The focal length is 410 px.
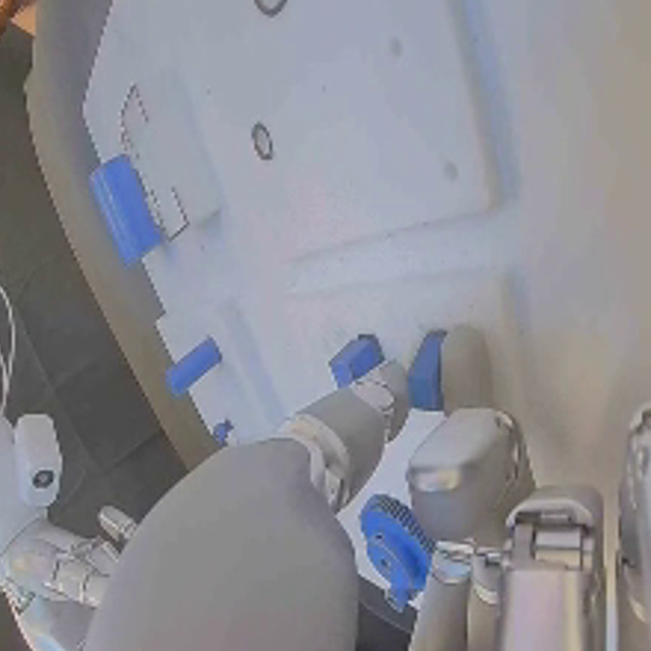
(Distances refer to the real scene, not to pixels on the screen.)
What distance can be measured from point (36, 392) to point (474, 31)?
1.188 metres

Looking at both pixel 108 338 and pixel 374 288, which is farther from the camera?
pixel 108 338

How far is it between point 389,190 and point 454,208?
23 mm

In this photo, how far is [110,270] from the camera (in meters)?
0.490

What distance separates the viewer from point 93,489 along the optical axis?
1.056 meters

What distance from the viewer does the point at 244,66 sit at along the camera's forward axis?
0.506ft

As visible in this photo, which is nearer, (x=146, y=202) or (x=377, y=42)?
(x=377, y=42)

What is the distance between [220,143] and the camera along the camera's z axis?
189mm

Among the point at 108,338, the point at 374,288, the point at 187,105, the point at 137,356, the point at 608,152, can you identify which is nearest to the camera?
the point at 608,152

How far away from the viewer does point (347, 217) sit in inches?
5.63

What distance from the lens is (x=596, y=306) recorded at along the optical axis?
0.094m

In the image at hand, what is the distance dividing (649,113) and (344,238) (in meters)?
0.102

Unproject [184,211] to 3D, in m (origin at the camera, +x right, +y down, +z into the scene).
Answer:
(-0.073, -0.049, 0.207)

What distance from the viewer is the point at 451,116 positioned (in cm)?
10.0

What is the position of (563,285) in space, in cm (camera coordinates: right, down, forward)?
(6.5, -1.2, 9.9)

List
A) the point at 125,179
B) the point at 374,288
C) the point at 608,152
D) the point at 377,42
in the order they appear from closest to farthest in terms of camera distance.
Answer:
the point at 608,152 < the point at 377,42 < the point at 374,288 < the point at 125,179

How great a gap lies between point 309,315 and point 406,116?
97 mm

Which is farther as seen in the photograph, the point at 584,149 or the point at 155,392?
the point at 155,392

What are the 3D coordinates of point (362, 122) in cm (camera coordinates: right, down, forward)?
(1.0, -5.1, 12.2)

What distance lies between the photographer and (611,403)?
0.099 meters

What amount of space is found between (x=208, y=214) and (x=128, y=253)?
104 mm

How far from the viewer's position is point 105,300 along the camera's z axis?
1.943ft
